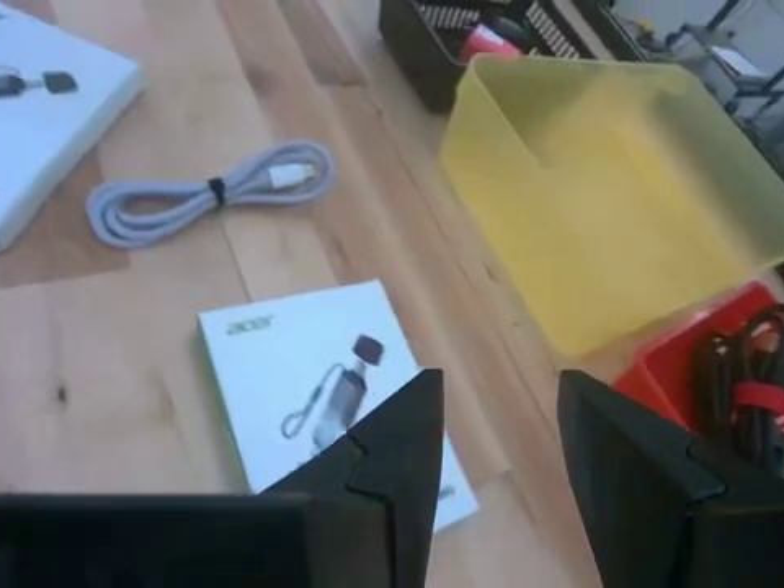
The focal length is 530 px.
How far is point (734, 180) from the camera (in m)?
0.444
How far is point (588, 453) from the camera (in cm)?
8.8
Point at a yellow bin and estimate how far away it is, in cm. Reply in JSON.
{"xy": [637, 211], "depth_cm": 42.8}
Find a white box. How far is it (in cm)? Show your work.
Pixel: (278, 342)
Opposite edges: (226, 403), (408, 347)
Span in pixels = √((408 - 226)² + (403 - 347)²) = 190 px
Real span ≈ 8.1 cm
Distance from the camera = focal length · real span / span in pixels = 530 · 8.1 / 190 = 22.6 cm
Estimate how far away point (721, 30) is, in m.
3.182
